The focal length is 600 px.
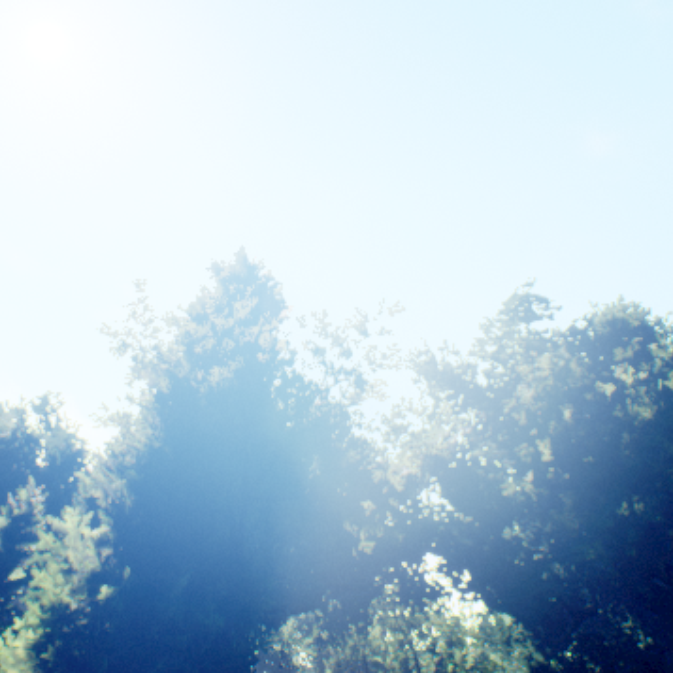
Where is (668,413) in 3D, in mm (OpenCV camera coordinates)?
(18656, 4022, 38800)

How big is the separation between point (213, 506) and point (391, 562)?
87.5 ft

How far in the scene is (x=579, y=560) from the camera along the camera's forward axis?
39.8 meters

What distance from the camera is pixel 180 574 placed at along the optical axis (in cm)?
2558

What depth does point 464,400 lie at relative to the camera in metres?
50.4

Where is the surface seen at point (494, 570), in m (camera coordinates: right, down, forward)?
(9.99, 15.06, 44.97)

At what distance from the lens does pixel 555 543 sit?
42.8 metres

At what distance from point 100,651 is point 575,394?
3406cm

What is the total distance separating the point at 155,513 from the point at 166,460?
8.07ft

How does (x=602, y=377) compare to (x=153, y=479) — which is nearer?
(x=153, y=479)

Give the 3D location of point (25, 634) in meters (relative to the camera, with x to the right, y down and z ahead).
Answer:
(-12.80, 11.94, 25.24)

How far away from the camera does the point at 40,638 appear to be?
25263 millimetres

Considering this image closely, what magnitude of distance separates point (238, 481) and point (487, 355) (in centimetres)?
2640

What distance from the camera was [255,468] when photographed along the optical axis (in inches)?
1120

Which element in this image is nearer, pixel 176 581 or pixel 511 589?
pixel 176 581

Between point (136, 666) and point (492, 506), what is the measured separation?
27.4m

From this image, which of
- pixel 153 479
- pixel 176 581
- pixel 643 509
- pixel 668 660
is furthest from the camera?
pixel 668 660

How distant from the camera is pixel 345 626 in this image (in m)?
57.5

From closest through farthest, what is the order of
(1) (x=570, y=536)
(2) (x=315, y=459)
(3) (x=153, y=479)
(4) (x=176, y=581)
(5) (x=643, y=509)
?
(4) (x=176, y=581)
(3) (x=153, y=479)
(5) (x=643, y=509)
(1) (x=570, y=536)
(2) (x=315, y=459)

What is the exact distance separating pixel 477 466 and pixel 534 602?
8.48 meters

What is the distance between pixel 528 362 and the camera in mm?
50098

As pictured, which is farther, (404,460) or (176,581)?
(404,460)

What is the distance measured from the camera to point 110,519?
93.3 ft
